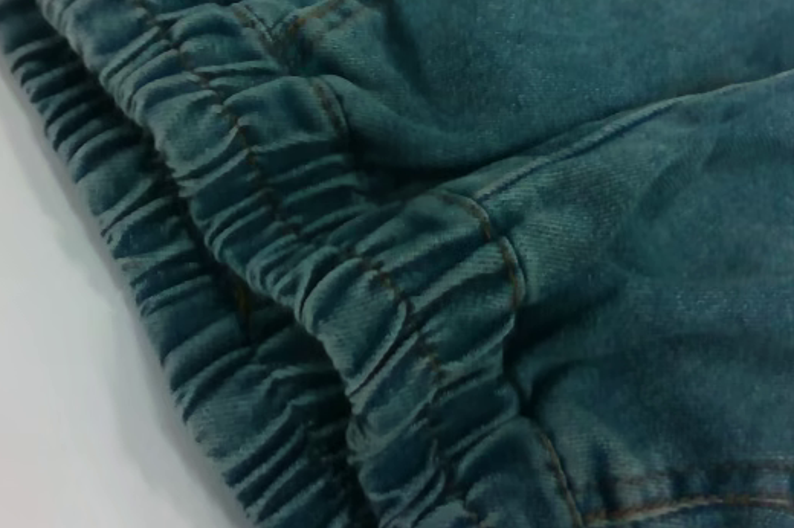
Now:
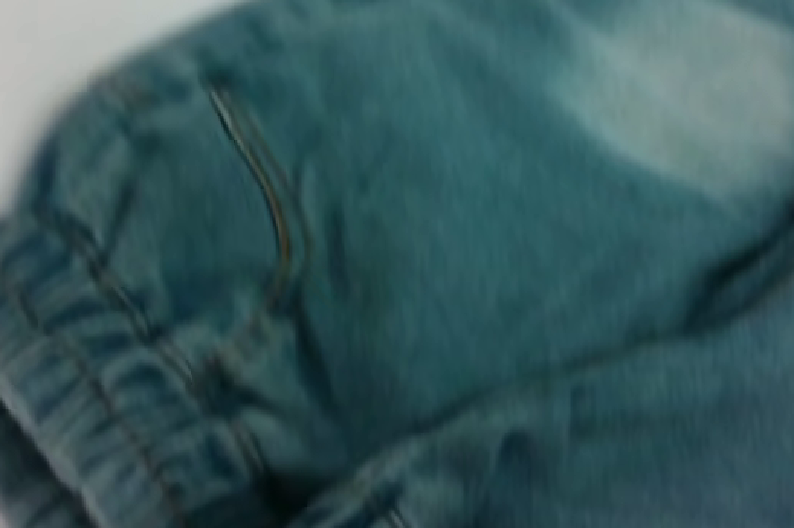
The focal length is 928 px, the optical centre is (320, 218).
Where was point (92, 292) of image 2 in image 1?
out of view
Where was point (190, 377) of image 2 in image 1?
[267, 37]
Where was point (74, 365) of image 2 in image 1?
[139, 5]
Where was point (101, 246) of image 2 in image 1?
out of view
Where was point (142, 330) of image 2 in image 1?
out of view
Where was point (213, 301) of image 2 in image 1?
out of view
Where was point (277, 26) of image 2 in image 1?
out of view
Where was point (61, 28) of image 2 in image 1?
out of view
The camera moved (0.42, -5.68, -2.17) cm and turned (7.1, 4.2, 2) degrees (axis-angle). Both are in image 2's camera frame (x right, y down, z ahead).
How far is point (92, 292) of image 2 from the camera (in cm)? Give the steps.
In image 1: out of view, so can't triangulate
Depth by eye ≈ 24.8 cm
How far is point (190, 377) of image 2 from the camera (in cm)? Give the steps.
In image 1: (267, 37)
Lens distortion: small
Without the rotation = (267, 37) rotated by (-7.1, -4.2, -2) degrees = (195, 156)
Shift in y = 156 − 377 = -221 px
Pixels from centre = 156 − 218 = -62 px
Depth = (focal length × move down − pixels from centre × move ahead) ÷ shift = (928 × (-5.68) − (-62) × (-2.17)) ÷ (-221) = (-5271.04 − 134.54) ÷ (-221) = -5405.58 ÷ (-221) = 24.5 cm
